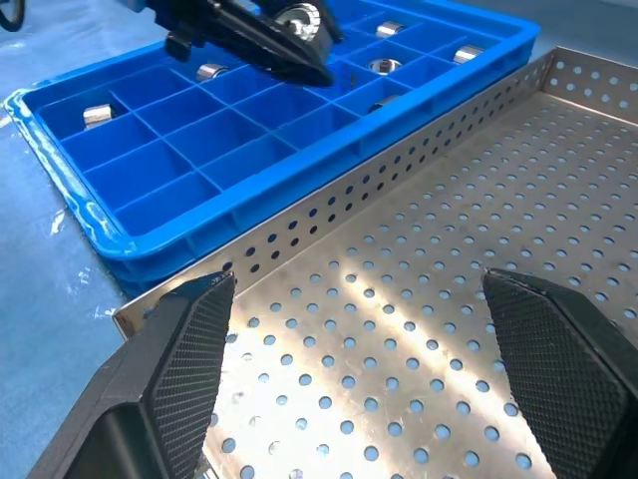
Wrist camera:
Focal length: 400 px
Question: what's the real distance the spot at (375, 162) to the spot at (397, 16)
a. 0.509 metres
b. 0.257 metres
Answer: b. 0.257 metres

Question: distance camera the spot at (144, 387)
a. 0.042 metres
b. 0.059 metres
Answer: b. 0.059 metres

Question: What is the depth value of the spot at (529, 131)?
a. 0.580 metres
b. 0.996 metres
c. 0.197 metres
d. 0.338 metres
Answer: d. 0.338 metres

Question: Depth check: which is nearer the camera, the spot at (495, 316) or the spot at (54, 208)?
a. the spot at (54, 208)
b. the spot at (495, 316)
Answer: b. the spot at (495, 316)

